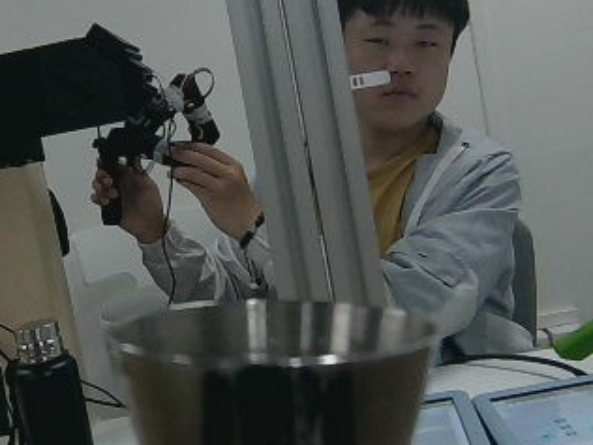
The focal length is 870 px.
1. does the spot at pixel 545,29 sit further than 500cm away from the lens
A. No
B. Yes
A. No
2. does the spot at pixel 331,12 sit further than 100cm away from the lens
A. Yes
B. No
B. No
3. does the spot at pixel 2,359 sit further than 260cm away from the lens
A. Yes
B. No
B. No
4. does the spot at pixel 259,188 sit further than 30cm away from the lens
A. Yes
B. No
A. Yes
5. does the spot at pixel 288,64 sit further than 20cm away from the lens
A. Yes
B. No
A. Yes
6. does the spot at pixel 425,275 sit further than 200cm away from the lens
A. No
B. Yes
A. No
